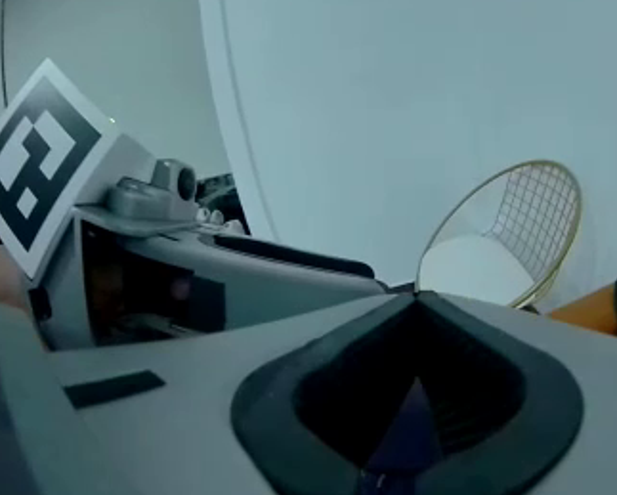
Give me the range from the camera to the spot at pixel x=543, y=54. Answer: 0.434 metres.
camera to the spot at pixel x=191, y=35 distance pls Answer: 1.155 metres.
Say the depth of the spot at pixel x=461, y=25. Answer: 0.780 metres.
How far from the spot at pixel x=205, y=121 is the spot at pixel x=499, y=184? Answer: 1.310 metres.
